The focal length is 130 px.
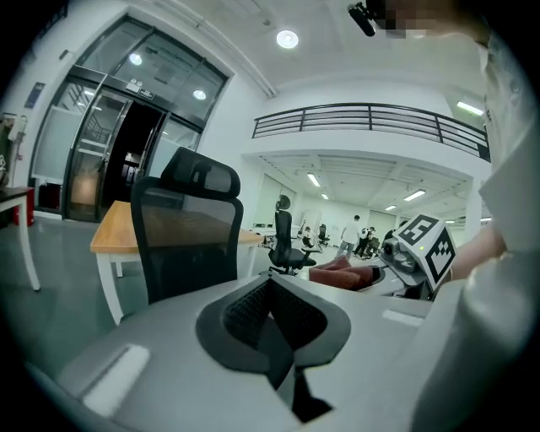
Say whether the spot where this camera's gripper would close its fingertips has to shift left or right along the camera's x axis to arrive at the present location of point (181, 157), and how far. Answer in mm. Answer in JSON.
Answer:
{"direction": "left", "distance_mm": 324}

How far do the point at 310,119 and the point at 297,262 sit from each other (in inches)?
119.02

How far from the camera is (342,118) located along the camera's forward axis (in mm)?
2145

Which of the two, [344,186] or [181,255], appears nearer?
[181,255]

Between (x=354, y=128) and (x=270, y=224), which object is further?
(x=270, y=224)

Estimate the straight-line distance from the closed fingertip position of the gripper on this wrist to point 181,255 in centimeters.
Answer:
47.7

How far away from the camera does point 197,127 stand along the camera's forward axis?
2432 mm

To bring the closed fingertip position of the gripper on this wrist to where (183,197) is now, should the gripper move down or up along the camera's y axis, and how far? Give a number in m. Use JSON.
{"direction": "up", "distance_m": 0.116}

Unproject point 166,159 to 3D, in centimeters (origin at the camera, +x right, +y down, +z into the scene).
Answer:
(-219.1, -114.0, 213.1)

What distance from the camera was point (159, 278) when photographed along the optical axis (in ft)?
1.092

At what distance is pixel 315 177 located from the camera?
3839mm

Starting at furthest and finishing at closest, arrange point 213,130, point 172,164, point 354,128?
point 213,130 > point 354,128 > point 172,164

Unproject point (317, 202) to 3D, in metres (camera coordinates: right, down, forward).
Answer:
(2.296, -0.544, 6.045)

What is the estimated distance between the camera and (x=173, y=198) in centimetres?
40.1

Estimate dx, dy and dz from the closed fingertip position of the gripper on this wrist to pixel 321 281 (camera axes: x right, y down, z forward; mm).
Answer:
(60, 39, 46)

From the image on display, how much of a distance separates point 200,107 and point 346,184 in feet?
16.154

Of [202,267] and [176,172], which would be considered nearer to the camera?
[176,172]

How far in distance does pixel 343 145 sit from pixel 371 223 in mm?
4680

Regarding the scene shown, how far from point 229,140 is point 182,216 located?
3199 millimetres

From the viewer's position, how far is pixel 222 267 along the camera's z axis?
22.91 inches

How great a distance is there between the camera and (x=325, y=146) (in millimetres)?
2191

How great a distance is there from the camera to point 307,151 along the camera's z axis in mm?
2508

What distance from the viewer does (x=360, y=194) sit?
4.397 metres

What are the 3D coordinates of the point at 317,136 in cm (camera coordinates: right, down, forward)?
(95.1, -158.3, 228.1)

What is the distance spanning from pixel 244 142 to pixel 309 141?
185.8cm

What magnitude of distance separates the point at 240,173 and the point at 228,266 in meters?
3.236

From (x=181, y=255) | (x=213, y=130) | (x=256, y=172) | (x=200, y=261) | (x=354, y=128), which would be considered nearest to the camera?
(x=181, y=255)
